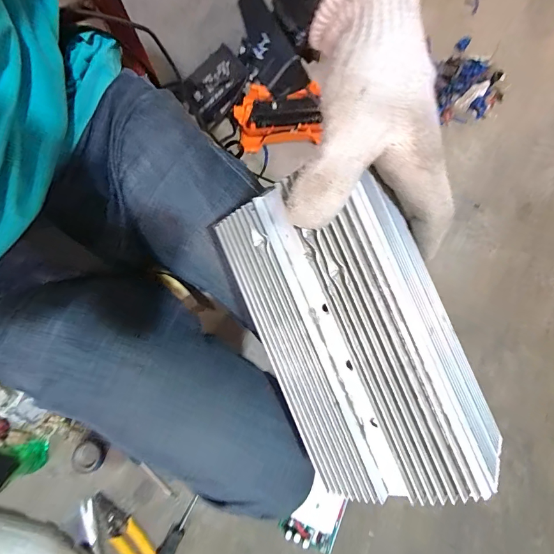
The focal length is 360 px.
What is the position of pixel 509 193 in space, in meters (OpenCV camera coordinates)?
(0.580, -0.210, 0.915)

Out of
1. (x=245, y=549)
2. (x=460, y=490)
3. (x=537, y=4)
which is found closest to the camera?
(x=460, y=490)

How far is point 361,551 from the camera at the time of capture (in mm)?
662

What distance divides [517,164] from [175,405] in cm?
102.5

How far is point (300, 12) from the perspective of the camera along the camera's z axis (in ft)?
0.75

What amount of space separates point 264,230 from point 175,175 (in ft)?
0.47

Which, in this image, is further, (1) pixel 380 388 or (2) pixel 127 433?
(2) pixel 127 433

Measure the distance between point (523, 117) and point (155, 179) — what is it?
1054 millimetres

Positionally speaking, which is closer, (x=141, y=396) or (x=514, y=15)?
(x=141, y=396)

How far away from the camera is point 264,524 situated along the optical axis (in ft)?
2.31

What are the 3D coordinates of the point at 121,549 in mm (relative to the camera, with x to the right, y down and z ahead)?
(-287, 502, 675)

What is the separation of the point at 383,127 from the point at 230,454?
0.27 m

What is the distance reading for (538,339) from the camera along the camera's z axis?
0.79m

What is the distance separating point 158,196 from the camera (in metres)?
0.34

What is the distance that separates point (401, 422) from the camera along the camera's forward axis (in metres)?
0.23

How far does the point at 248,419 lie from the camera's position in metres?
0.31

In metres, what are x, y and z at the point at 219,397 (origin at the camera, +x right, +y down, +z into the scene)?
(-0.050, 0.105, 0.318)

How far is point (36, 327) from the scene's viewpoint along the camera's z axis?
0.32 metres

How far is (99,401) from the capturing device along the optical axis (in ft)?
1.03

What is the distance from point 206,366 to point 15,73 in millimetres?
260

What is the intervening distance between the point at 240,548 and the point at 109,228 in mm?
640

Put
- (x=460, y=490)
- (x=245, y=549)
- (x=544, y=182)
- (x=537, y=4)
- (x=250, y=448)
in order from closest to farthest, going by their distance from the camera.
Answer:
(x=460, y=490)
(x=250, y=448)
(x=245, y=549)
(x=544, y=182)
(x=537, y=4)

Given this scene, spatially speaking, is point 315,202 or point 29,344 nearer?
point 315,202
